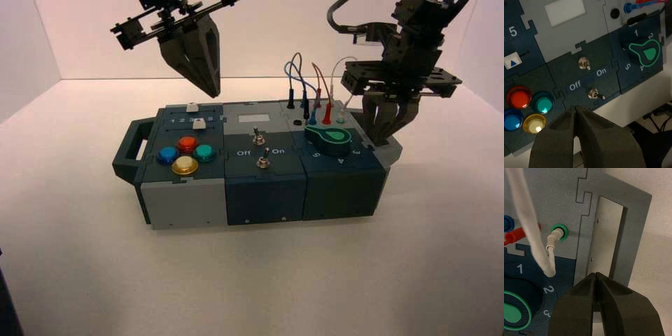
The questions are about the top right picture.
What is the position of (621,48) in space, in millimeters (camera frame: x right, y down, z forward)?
(50, -54, 248)

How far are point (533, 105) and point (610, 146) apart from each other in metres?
0.152

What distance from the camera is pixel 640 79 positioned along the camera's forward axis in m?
0.292

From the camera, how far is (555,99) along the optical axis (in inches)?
8.64

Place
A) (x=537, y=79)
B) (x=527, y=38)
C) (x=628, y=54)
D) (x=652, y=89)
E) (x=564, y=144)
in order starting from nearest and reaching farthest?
(x=564, y=144)
(x=527, y=38)
(x=537, y=79)
(x=628, y=54)
(x=652, y=89)

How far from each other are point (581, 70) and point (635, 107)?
0.908 feet

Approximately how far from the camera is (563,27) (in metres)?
0.192

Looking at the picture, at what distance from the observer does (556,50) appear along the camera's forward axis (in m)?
0.197

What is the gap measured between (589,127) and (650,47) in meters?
0.200

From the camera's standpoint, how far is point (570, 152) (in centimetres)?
6.9

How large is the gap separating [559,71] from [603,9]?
10.1cm

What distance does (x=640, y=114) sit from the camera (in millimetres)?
473

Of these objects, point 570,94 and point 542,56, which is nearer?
point 542,56

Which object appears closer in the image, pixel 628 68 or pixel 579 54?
pixel 579 54

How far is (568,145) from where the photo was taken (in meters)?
0.072

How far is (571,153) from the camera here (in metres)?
0.069

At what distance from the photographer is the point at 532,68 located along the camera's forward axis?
0.188 m

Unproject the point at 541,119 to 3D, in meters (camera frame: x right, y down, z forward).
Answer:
(-0.066, 0.051, 0.215)

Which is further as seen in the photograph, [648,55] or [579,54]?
[648,55]

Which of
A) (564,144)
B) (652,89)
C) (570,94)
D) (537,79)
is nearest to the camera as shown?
(564,144)

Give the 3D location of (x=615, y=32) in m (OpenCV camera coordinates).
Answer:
(0.039, -0.075, 0.233)

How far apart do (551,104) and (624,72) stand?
132mm
